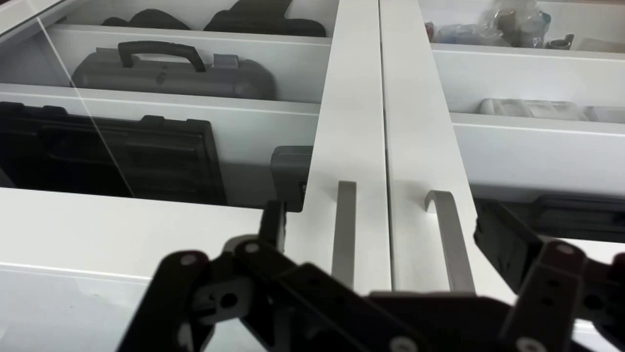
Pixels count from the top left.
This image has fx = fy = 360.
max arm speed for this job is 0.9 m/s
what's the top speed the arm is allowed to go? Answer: 0.9 m/s
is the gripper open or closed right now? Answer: it's open, with a wide gap between its fingers.
what's the real distance the spot at (581,99) to the twin handle at (453,239) Answer: Straight line: 573 millimeters.
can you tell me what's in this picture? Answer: a black gripper is in front of a white cabinet with glass-panelled doors, and there are dark cases and other items on the shelves inside.
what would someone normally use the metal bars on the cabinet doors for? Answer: they're for pulling the doors open and shut.
please estimate depth for the spot at (219,216) Answer: The spot at (219,216) sits about 265 millimeters away.
Tell me how far into the scene the twin handle at (453,239) sits, measured from the camera. Answer: Close to 227 millimeters.
Checking: how far is the spot at (84,81) from my camera right now? Answer: Roughly 596 millimeters.
